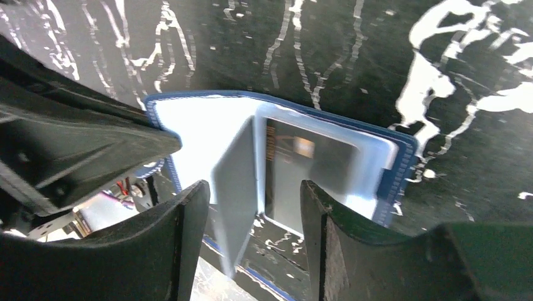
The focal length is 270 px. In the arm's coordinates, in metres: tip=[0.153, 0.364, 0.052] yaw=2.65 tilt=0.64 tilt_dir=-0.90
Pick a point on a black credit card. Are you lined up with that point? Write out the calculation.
Black credit card: pixel (308, 156)
Where the gripper would land if it went straight down: (276, 162)
Gap right in the image ≈ 0.021 m
Gap up in the image ≈ 0.012 m
Image right, in the arm's axes = (cos(yaw), sin(yaw)) = (cos(2.65), sin(2.65)) = (-0.882, 0.472)
Image up, in the arm's axes = (-sin(yaw), cos(yaw)) = (-0.472, -0.882)
Move = gap right × image right + gap up × image up = 0.021 × (-0.882, 0.472) + 0.012 × (-0.472, -0.882) = (-0.024, -0.001) m
New position = tip + move = (0.153, 0.364) + (-0.024, -0.001) = (0.129, 0.363) m
Length of the move = √((-0.024)² + (-0.001)²) = 0.024 m
Lined up (within 0.02 m)? 0.024 ≥ 0.02, so no
